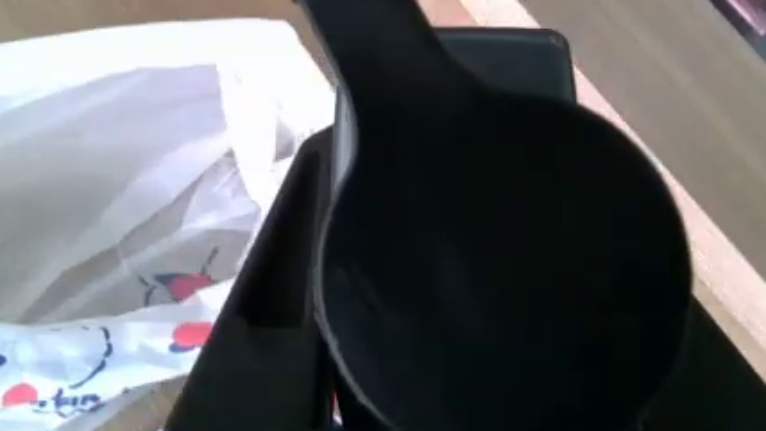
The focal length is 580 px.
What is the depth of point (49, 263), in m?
0.369
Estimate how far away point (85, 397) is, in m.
0.293
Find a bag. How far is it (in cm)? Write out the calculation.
Position in the image: (51, 170)
Edges: (35, 39), (94, 426)
Size in the image = sqrt((94 - 35)^2 + (426 - 39)^2) = 391 px
Physical size: about 22.9 cm
Depth = focal length * physical size / size in the image = 580 * 22.9 / 391 = 34.0 cm
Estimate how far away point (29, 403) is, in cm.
27.4
